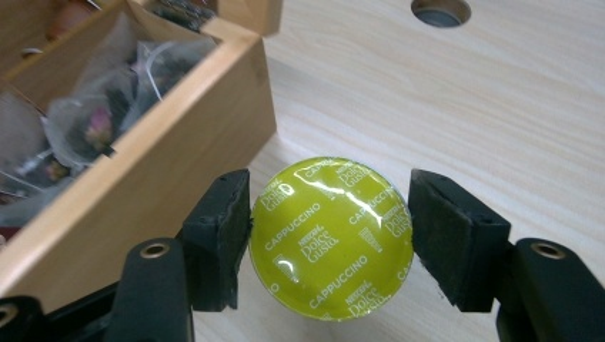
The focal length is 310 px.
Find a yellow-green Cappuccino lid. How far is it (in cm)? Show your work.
Location: (333, 252)
Edges: (331, 158), (331, 319)
Apparent size = 319 − 158 = 161 px
Physical size ≈ 4.4 cm
Depth = focal length × physical size / apparent size = 310 × 4.4 / 161 = 8.5 cm
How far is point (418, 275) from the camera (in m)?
0.160
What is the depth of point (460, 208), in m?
0.070
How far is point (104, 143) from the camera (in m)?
0.141
